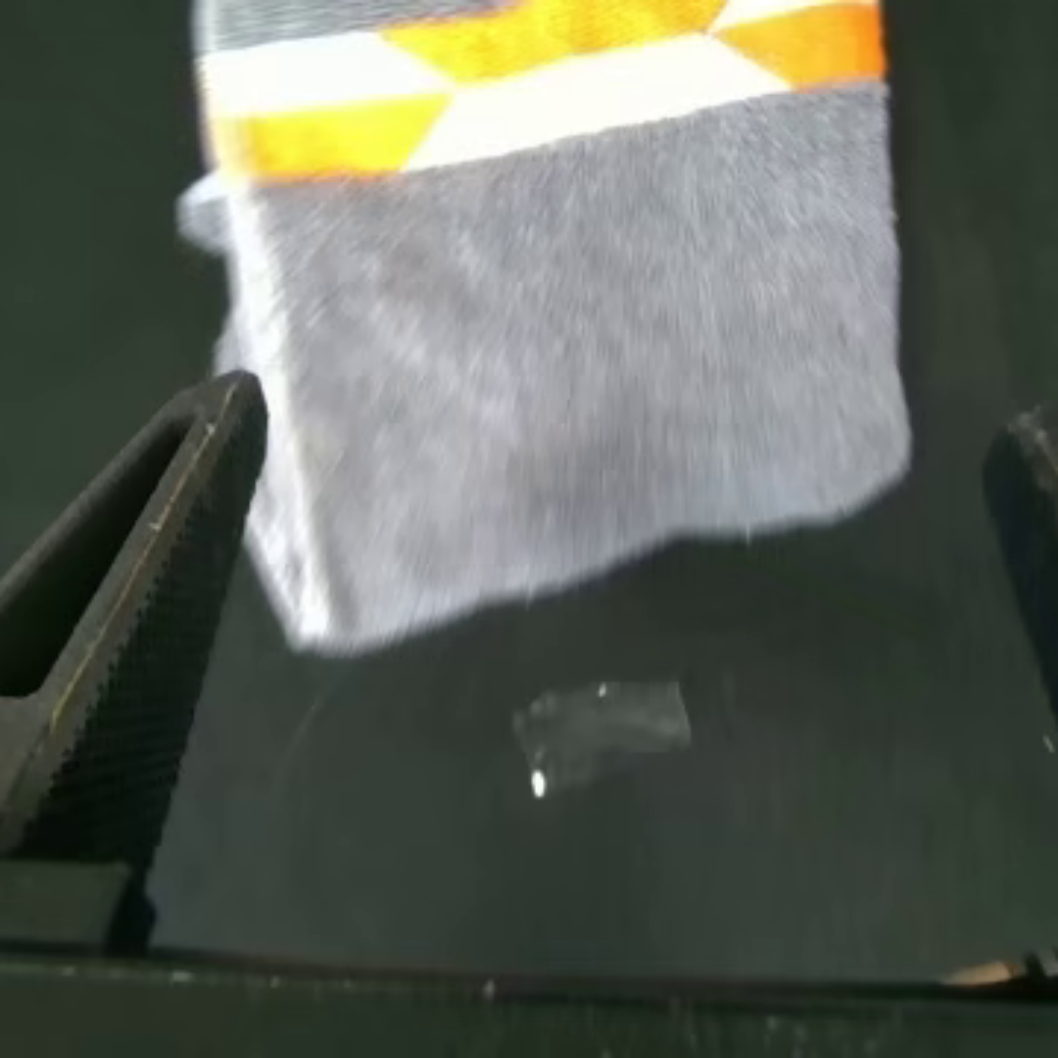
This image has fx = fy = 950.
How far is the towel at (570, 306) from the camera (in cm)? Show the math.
Real span ≈ 21.6 cm
Edges: (223, 329), (898, 286)
Apparent span = sqrt((898 - 223)^2 + (329 - 286)^2) = 676 px
Depth = focal length * real span / apparent span = 950 * 21.6 / 676 = 30.4 cm
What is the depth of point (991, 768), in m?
0.334
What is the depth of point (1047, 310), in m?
0.301
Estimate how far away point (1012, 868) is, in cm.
34.2
